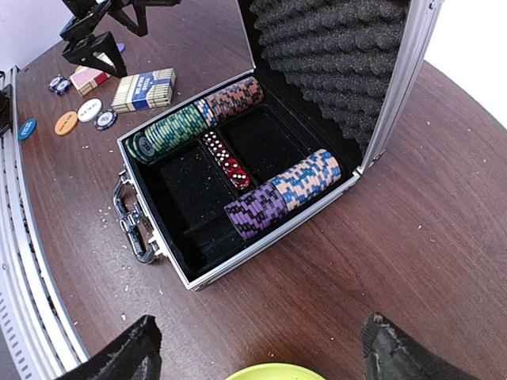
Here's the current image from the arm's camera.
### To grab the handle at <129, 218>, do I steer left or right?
Left

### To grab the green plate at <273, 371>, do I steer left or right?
Right

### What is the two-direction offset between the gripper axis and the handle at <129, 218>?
Left by 143 mm, down by 52 mm

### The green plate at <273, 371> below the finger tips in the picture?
Yep

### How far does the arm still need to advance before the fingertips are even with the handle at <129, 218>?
About 174 mm

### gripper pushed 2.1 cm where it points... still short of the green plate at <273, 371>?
Yep

